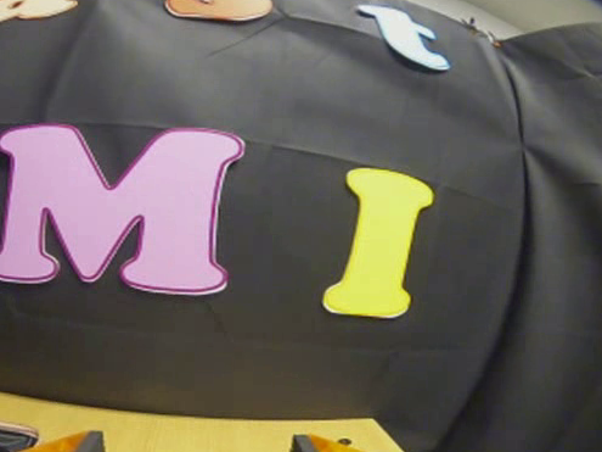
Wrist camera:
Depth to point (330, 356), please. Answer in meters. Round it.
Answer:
0.59 m
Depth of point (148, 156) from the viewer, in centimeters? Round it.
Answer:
47 cm
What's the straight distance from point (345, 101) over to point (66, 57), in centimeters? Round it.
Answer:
43 cm
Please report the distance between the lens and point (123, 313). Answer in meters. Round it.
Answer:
0.48 m
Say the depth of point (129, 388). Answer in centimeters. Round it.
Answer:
50 cm
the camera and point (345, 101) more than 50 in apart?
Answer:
no
